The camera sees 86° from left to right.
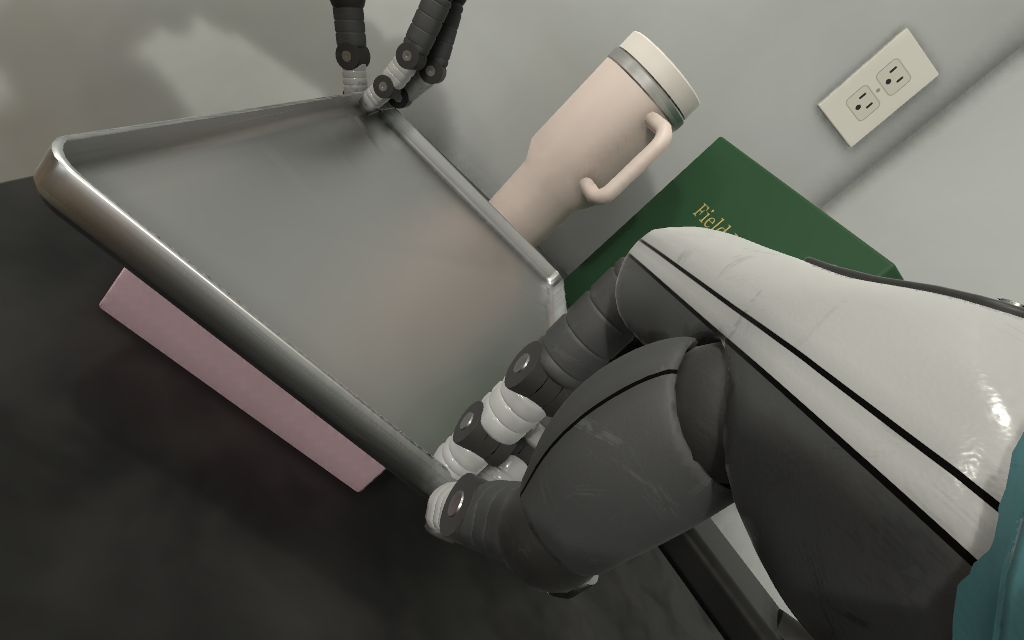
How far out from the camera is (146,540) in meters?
0.147

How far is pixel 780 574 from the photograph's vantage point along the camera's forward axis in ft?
0.218

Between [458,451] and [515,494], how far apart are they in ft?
0.168

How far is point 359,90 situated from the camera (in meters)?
0.371

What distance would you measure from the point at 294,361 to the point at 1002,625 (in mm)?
144

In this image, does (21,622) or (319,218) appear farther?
(319,218)

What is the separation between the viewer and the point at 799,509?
62mm

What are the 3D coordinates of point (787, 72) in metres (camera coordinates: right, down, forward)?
(0.322, -0.289, 0.645)

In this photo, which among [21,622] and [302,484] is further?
[302,484]

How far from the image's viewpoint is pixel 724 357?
0.273 ft

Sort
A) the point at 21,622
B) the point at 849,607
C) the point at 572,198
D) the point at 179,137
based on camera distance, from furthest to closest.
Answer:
1. the point at 572,198
2. the point at 179,137
3. the point at 21,622
4. the point at 849,607

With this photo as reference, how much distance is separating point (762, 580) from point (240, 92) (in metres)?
0.761

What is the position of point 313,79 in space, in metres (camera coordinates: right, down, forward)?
(-0.242, -0.293, 0.674)

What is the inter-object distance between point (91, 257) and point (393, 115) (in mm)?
253

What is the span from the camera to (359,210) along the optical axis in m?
0.270

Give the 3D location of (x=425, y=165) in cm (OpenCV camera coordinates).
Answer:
(-6.5, -11.5, 41.2)

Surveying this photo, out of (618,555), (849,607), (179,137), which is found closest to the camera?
(849,607)

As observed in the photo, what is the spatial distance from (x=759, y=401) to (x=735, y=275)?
0.030 meters

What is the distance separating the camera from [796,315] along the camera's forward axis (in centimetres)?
7.3

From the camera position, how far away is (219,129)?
209 mm

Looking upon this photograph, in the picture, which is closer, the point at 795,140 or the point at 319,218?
the point at 319,218

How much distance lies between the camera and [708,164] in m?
0.565

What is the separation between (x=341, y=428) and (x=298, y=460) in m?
0.056
